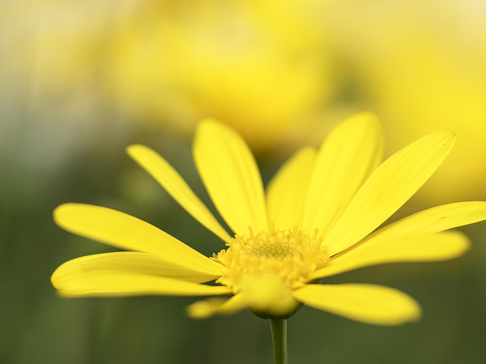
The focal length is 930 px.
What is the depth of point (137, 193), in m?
0.162
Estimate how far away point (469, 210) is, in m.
0.109
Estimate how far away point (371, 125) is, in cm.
12.9
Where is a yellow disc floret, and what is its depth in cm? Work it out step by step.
Pixel: (272, 257)
Edges: (214, 260), (326, 252)
Apparent size = sqrt((326 - 214)^2 + (260 - 252)^2) = 112 px
Real size: about 1.5 cm
Depth = focal length * real size / apparent size = 930 * 1.5 / 112 = 12.5 cm
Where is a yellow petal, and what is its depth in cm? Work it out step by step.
Pixel: (132, 286)
Edges: (58, 285), (230, 290)
Apparent size = sqrt((230 - 58)^2 + (290 - 285)^2) = 172 px
Real size: about 1.8 cm
Depth = focal length * real size / apparent size = 930 * 1.8 / 172 = 9.7 cm
